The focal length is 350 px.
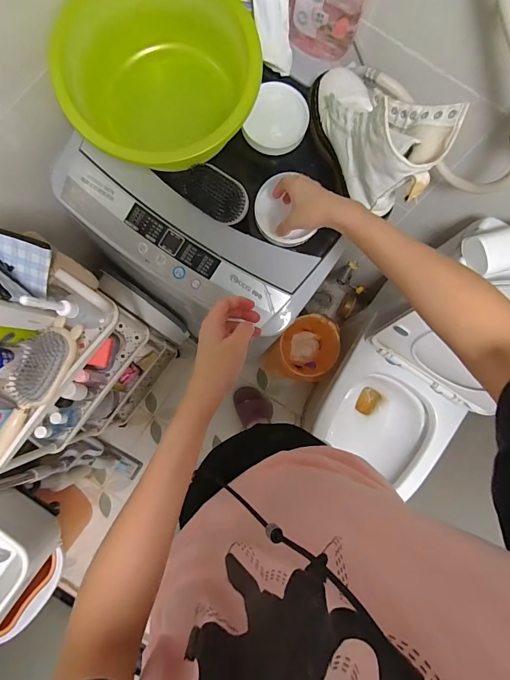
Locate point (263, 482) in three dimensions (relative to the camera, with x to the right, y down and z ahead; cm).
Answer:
(1.2, 19.7, 49.1)

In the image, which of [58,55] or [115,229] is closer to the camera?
[58,55]

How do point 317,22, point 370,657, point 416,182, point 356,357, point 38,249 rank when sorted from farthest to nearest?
point 356,357, point 317,22, point 38,249, point 416,182, point 370,657

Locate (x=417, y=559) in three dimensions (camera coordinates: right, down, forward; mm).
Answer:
(113, 152, 245)

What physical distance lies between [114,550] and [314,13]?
0.718m

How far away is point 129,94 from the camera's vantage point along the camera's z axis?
55.2cm

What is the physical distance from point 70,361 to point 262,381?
0.875 metres

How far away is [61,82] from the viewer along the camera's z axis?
455 mm

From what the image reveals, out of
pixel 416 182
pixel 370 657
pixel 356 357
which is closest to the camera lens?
pixel 370 657

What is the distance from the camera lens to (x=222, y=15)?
0.478 metres

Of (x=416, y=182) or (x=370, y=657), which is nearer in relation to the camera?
(x=370, y=657)

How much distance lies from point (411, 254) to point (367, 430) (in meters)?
0.970

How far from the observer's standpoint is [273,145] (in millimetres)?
550

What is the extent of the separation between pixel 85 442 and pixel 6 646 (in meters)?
0.453

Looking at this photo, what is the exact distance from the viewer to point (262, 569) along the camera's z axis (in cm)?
32.2

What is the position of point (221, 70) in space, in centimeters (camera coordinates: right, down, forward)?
(-5.2, -41.1, 54.0)

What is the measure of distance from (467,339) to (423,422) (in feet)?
2.722

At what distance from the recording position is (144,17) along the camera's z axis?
1.633 feet

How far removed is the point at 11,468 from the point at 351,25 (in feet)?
3.003

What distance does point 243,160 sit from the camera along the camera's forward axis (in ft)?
1.850

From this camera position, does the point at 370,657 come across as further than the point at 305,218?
No

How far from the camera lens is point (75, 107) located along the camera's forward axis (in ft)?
1.506

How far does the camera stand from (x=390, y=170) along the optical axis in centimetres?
41.5
